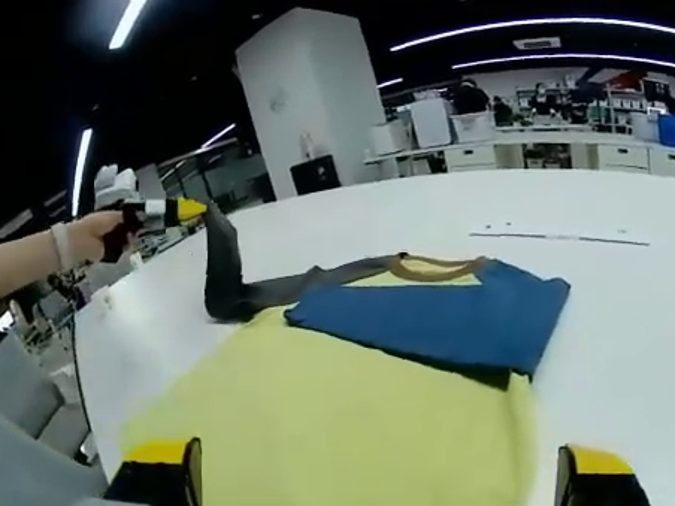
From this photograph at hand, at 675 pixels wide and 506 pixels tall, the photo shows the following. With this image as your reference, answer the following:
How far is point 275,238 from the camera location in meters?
0.832

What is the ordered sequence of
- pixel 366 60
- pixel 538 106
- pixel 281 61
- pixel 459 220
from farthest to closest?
pixel 538 106 > pixel 366 60 > pixel 281 61 > pixel 459 220

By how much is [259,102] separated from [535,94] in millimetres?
4449

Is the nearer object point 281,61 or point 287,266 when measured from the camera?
point 287,266

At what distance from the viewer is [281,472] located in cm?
17.9

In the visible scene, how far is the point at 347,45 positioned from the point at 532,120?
3.227 m

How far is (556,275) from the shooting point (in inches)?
11.76

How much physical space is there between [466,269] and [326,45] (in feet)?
10.661

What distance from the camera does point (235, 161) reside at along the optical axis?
5.176 metres

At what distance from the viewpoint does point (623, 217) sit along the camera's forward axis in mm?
369

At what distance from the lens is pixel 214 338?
407 mm

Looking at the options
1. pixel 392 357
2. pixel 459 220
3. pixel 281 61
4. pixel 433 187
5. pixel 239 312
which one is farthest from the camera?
pixel 281 61

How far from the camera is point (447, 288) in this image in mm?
325

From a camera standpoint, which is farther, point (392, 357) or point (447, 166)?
point (447, 166)

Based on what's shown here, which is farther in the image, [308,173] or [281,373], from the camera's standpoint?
[308,173]

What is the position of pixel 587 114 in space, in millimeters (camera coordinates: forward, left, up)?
(3707, -4036, 2584)

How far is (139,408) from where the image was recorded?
0.999 feet

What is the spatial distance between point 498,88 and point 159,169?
21.046ft

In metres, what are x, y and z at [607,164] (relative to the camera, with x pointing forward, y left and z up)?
(1.488, -1.756, 0.688)

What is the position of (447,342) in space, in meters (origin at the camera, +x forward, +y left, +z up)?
(0.243, -0.091, -0.074)

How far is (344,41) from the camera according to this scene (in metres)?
2.931

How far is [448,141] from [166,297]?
2.236 m

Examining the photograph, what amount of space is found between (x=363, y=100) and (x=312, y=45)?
2.754 feet
